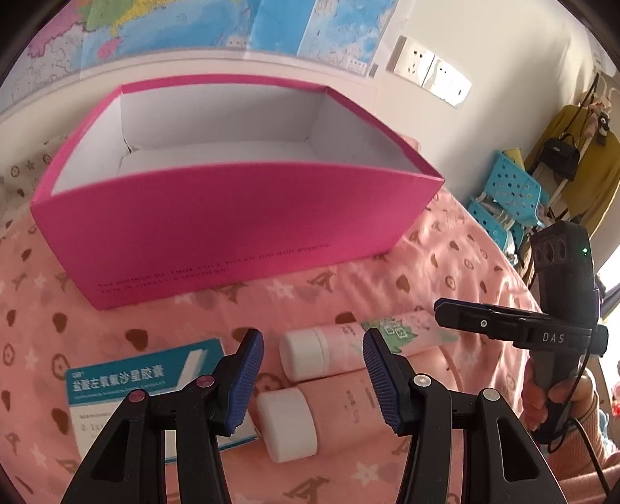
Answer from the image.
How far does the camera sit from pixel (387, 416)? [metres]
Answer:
About 0.070 metres
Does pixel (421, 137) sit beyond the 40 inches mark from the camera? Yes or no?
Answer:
No
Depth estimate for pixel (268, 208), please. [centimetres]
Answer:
About 13.5 centimetres
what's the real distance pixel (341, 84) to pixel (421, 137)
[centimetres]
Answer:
About 25.4 centimetres
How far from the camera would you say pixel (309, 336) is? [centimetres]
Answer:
About 13.7 centimetres
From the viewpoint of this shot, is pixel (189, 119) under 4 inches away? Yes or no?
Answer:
No
